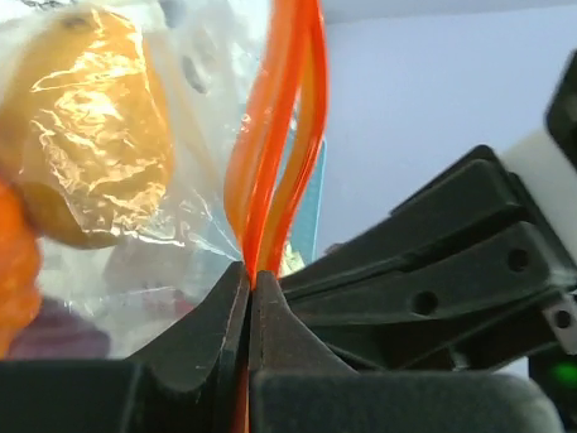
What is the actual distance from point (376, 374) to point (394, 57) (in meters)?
1.048

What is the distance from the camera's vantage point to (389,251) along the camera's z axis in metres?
0.177

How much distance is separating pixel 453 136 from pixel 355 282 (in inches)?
32.65

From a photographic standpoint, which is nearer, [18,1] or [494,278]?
[494,278]

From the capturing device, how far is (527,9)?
93.8 cm

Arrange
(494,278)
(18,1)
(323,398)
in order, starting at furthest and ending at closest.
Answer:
1. (18,1)
2. (494,278)
3. (323,398)

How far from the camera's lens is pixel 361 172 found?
97.5 cm

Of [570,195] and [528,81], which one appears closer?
[570,195]

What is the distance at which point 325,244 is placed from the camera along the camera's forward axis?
3.170 feet

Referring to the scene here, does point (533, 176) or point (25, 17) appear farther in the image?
point (25, 17)

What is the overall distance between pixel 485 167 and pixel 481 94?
33.06 inches

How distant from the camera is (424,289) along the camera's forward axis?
0.169m

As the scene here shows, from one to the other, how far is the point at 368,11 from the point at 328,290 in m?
0.961

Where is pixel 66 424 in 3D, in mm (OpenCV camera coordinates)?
(-14, 13, 30)

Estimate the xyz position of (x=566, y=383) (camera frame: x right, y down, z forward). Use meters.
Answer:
(0.137, 0.082, 0.247)

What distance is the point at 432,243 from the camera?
0.174 metres

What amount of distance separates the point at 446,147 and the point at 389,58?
22.3 centimetres

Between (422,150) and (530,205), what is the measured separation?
80.1cm

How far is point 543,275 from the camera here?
155 mm

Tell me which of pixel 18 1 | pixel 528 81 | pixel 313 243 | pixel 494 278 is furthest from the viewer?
pixel 528 81

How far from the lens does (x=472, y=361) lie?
0.640 ft

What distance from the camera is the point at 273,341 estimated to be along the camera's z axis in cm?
8.6

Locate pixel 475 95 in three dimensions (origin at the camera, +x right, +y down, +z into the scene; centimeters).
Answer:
(35.1, -22.8, 93.9)
